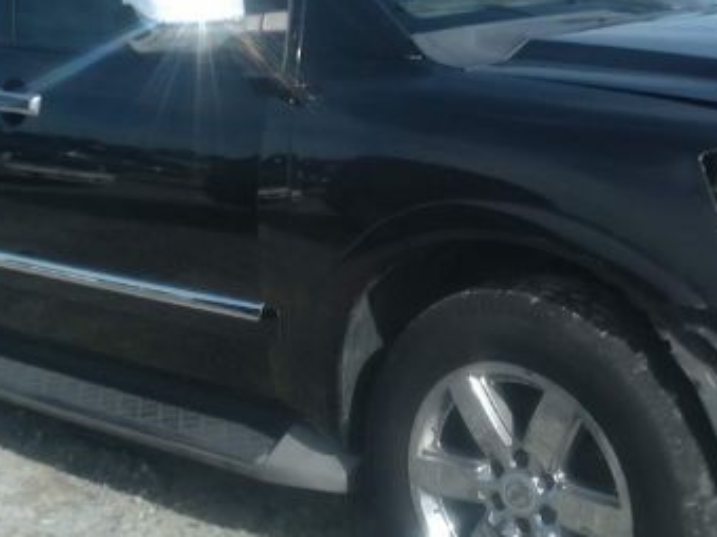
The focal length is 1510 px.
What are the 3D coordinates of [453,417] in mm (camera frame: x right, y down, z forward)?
(223, 349, 3536)

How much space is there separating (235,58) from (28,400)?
1.28m

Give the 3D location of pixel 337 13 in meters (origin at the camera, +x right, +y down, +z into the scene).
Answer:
(-0.05, -0.62, 3.65)

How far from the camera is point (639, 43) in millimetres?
3521

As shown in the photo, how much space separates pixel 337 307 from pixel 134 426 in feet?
2.61

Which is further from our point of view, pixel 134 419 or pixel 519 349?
pixel 134 419

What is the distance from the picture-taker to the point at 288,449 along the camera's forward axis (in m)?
3.77

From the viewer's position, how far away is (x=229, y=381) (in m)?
3.99

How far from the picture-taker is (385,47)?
3.55m

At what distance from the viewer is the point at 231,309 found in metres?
3.86

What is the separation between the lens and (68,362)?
451cm

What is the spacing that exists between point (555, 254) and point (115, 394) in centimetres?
159

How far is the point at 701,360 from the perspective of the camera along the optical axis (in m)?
3.05

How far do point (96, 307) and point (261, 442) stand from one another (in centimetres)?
71

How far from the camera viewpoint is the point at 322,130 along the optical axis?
11.7 feet

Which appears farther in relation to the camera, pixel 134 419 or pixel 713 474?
pixel 134 419

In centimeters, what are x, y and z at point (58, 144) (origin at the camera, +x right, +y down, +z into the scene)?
(-83, -34, 418)

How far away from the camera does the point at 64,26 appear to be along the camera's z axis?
4.26 m

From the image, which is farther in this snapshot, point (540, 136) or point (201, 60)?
point (201, 60)

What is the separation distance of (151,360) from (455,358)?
1.14 meters

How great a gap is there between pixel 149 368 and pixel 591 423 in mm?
1495
